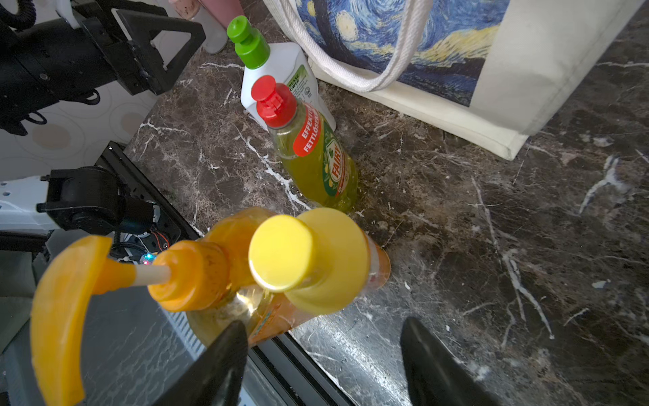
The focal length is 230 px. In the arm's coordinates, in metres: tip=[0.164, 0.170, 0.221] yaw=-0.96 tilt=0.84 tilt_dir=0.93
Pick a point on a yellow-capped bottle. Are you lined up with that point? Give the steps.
Yellow-capped bottle: at (309, 260)
Spot straight below the gripper: (381, 299)
Offset right in the image: about 0.002 m
Offset up in the image: about 0.025 m
Image right, in the arm's axes = (cos(yaw), sin(yaw)) = (cos(-0.96), sin(-0.96)) = (0.574, -0.819)
Image up, in the arm's axes = (-sin(yaw), cos(yaw)) = (0.819, 0.574)
Move = offset right * image right + offset up * image up = 0.002 * (0.574, -0.819) + 0.025 * (0.819, 0.574) = (0.022, 0.013) m
Goal = tip + move = (0.164, 0.170) + (0.022, 0.013) = (0.186, 0.183) m
Length of the move = sqrt(0.022^2 + 0.013^2) = 0.026 m
Lined up (within 0.02 m)? 0.026 >= 0.02, so no
